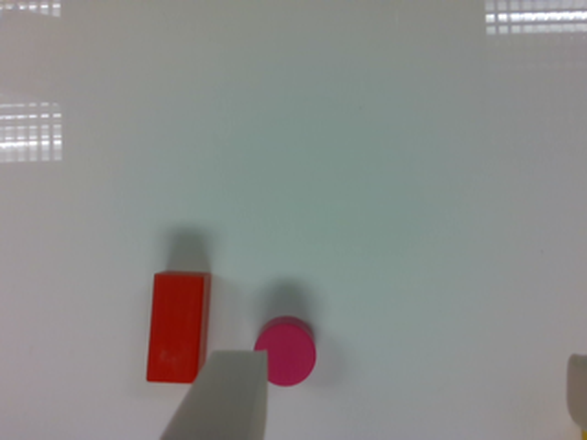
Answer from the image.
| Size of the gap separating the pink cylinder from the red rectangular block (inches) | 1.1 |
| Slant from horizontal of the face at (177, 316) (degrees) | 1 |
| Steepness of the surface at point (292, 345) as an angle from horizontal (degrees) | 2 |
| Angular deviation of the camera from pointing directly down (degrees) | 2 |
